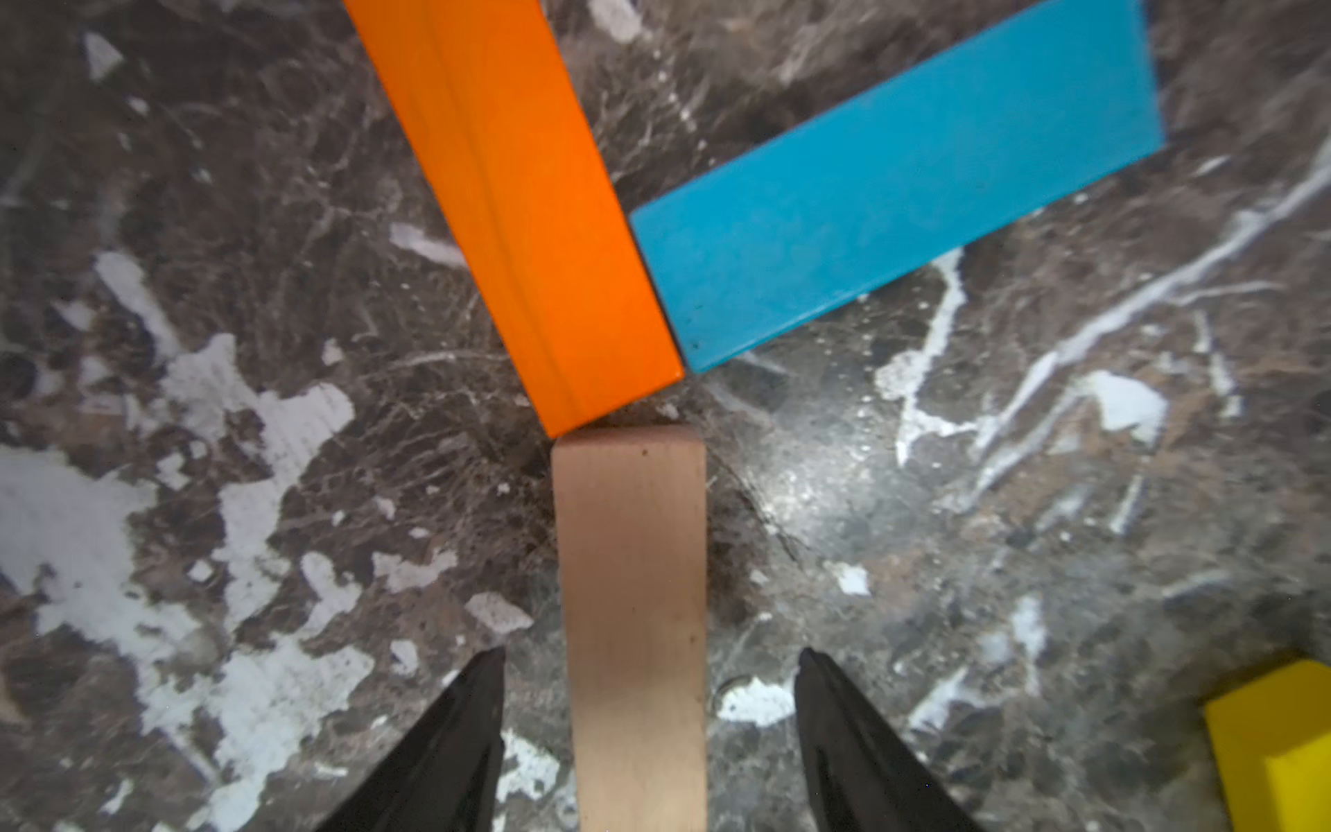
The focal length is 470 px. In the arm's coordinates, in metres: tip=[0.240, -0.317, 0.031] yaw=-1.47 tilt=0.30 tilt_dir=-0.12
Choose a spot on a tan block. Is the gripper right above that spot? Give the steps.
Tan block: at (634, 575)
Going straight down, the gripper lands at: (649, 672)
Gap right in the image ≈ -0.003 m
Gap up in the image ≈ 0.020 m
Image right, in the arm's axes = (cos(yaw), sin(yaw)) = (cos(-1.47), sin(-1.47)) = (0.101, -0.995)
Image up, in the arm's axes = (-sin(yaw), cos(yaw)) = (0.995, 0.101)
Move = gap right × image right + gap up × image up = -0.003 × (0.101, -0.995) + 0.020 × (0.995, 0.101) = (0.020, 0.005) m
Goal = tip + move = (0.240, -0.317) + (0.020, 0.005) = (0.260, -0.312) m
Length of the move = √(0.020² + 0.005²) = 0.021 m
Lined up (within 0.02 m)? 0.021 ≥ 0.02, so no
